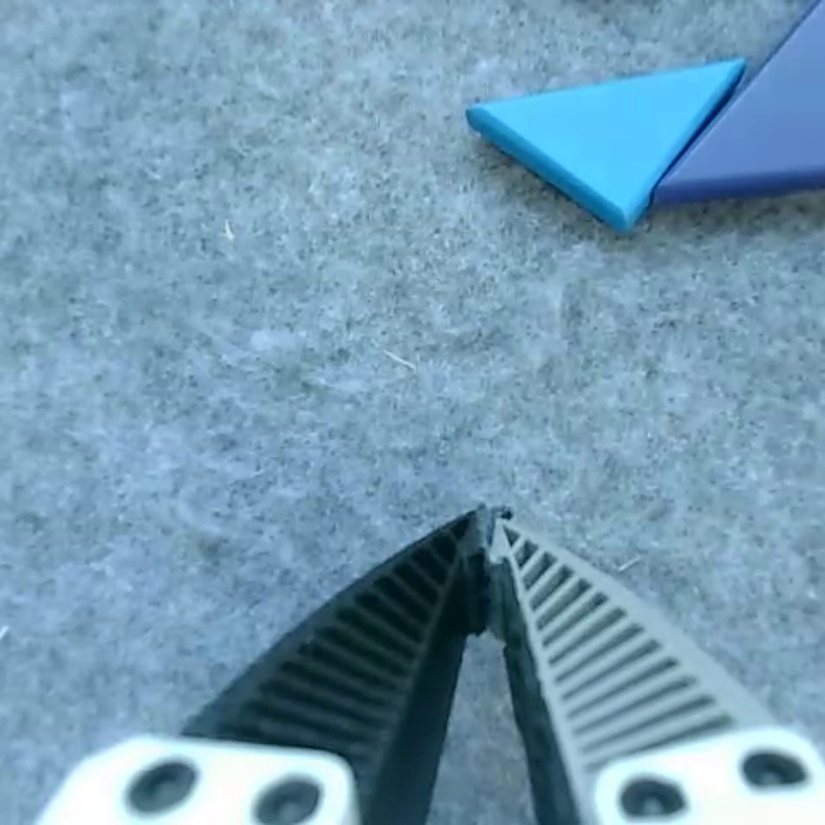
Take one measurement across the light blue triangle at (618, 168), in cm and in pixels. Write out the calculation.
Actual size ≈ 2.4 cm
Endpoints: (604, 83), (629, 226)
Size in pixels = √((629 - 604)² + (226 - 83)²) = 145 px
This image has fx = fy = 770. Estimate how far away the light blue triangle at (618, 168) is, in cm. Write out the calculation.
Distance = focal length · actual size / size in pixels = 770 · 2.4 / 145 = 12.7 cm
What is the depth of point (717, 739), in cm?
7.6
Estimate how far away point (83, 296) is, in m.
0.144
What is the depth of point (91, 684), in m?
0.140
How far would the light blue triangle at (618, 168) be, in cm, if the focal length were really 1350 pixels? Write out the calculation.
Distance = focal length · actual size / size in pixels = 1350 · 2.4 / 145 = 22.3 cm
